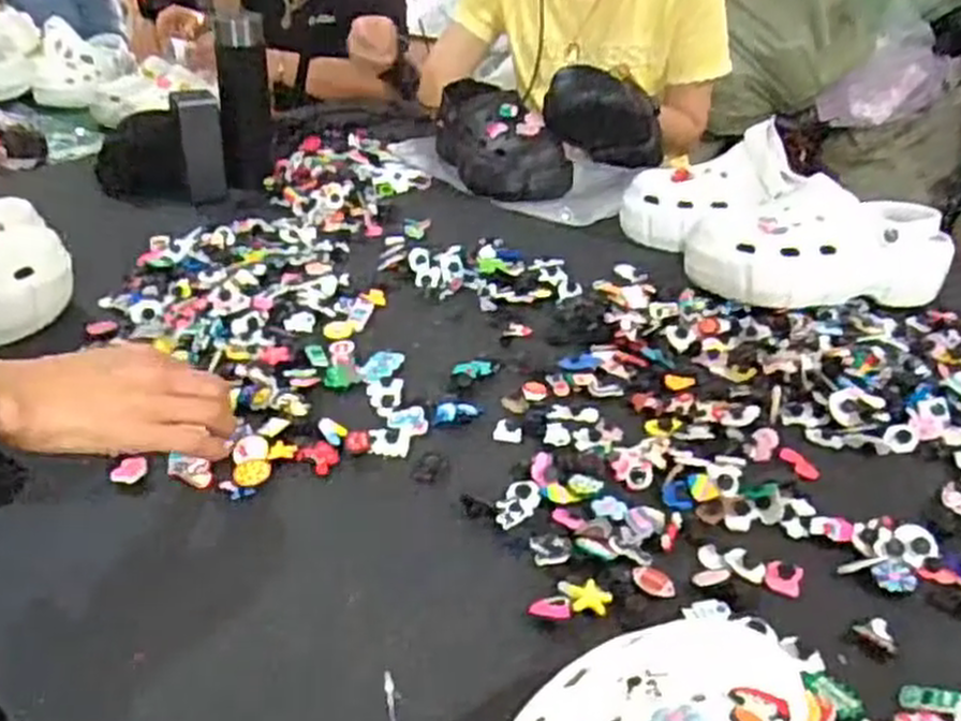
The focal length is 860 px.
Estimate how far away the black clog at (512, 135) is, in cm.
116.8
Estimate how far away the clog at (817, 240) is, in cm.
85.8
